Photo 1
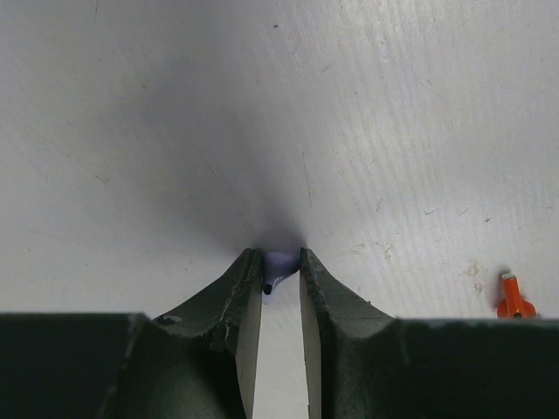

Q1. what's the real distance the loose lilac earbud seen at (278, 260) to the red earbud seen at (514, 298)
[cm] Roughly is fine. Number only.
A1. 11

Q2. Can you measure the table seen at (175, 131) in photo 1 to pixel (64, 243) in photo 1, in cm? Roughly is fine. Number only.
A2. 8

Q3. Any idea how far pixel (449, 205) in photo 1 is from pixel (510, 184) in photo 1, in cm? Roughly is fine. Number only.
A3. 2

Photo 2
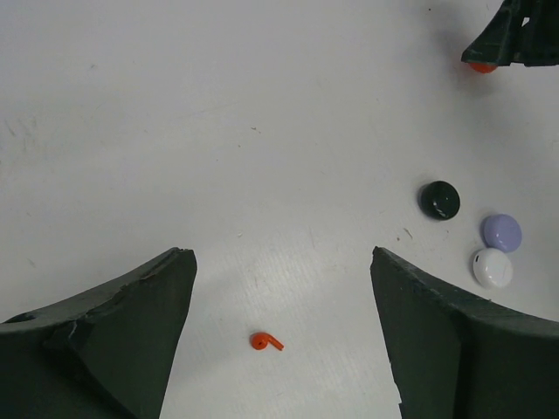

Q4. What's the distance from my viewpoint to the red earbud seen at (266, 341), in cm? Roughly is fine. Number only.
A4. 33

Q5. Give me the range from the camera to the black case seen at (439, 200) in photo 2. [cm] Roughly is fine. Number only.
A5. 40

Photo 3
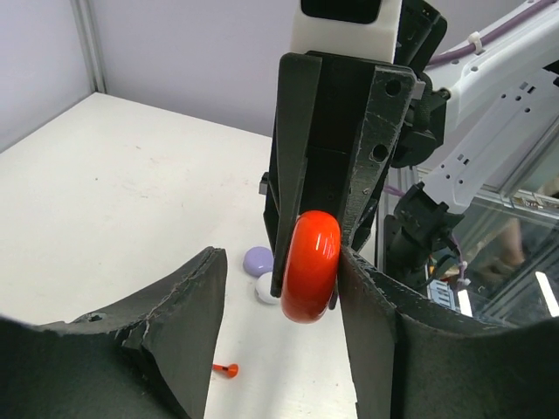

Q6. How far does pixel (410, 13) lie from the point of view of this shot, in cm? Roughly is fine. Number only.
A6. 23

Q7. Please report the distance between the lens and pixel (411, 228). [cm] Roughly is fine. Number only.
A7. 51

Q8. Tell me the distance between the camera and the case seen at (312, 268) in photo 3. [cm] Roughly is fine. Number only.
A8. 13

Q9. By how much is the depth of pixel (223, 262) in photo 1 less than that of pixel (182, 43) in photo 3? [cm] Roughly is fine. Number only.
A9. 60

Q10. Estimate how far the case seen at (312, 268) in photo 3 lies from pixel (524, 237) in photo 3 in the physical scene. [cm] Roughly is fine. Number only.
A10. 88

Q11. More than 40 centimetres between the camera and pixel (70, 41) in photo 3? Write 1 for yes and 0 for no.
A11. 1

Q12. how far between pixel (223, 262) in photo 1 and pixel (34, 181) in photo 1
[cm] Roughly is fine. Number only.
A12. 8

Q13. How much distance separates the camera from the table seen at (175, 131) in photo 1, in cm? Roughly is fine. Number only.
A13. 12

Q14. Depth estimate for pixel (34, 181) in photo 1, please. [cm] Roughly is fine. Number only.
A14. 13

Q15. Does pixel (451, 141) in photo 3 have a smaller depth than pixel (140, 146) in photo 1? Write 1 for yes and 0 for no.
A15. 0

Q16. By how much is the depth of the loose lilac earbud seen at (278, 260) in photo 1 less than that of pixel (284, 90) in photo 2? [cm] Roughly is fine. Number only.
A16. 26

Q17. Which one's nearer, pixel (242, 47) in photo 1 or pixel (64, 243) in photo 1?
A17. pixel (242, 47) in photo 1

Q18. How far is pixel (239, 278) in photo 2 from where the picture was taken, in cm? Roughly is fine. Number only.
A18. 34

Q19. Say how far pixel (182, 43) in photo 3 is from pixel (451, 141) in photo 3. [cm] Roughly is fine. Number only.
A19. 64

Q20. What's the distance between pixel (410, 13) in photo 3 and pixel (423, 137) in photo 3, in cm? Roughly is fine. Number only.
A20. 10

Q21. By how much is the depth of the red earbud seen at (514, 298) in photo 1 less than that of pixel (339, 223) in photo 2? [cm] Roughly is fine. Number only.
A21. 23

